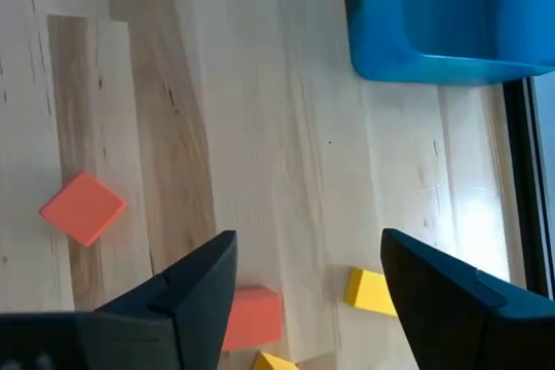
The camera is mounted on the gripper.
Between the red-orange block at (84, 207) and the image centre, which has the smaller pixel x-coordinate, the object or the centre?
the object
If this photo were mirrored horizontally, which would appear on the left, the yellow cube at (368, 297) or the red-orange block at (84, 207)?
the yellow cube
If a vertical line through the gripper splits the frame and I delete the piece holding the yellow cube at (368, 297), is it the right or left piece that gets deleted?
right
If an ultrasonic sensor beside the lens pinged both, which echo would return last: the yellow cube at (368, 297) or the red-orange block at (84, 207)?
the yellow cube
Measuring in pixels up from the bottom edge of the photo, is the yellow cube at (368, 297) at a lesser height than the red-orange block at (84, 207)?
yes
